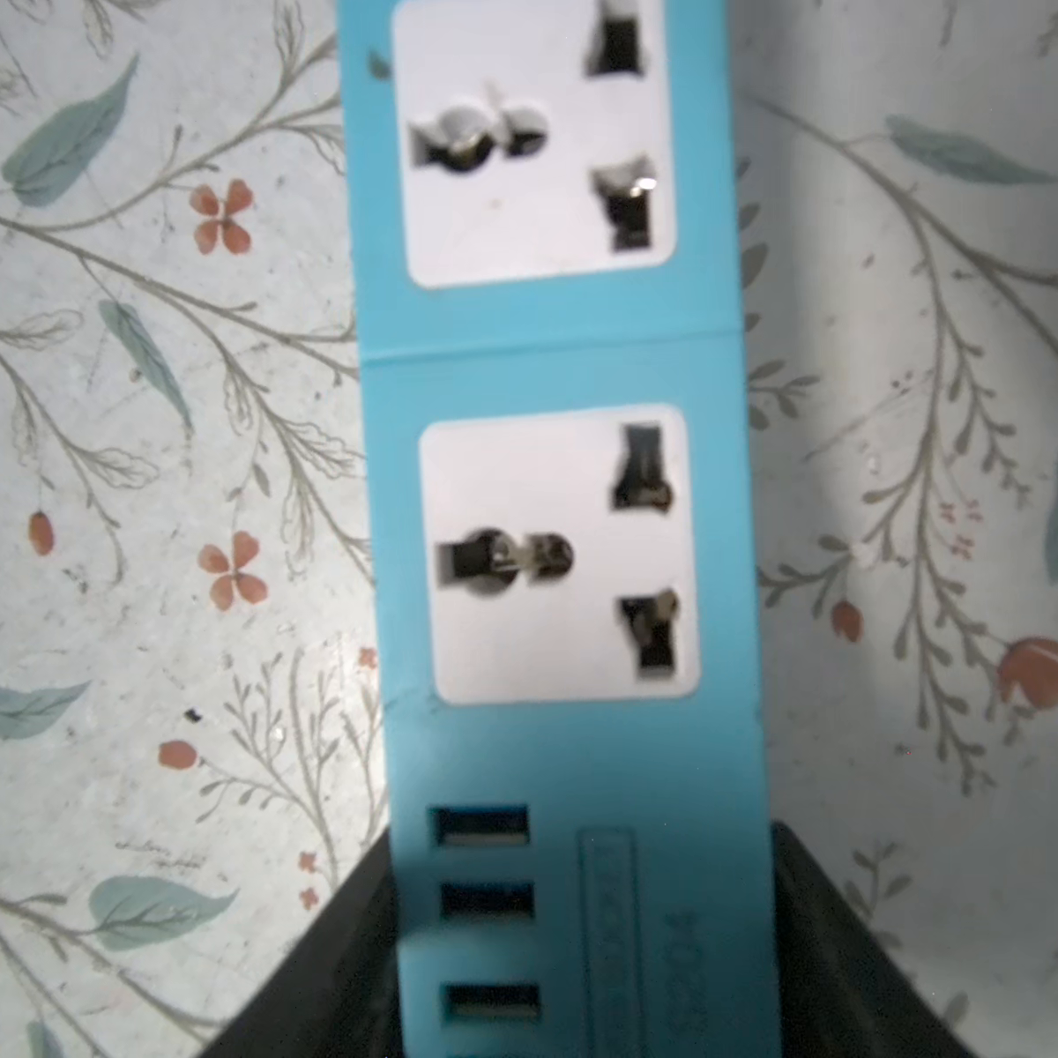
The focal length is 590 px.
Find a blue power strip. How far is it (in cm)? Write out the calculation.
Position in the image: (584, 879)
Edges: (373, 539), (750, 518)
Apparent size = sqrt((750 - 373)**2 + (539 - 518)**2) = 378 px
Real size ~ 4.7 cm
Distance = focal length * real size / apparent size = 590 * 4.7 / 378 = 7.3 cm
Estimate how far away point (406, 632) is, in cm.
7.6
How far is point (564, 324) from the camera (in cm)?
7.4
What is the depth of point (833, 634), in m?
0.101
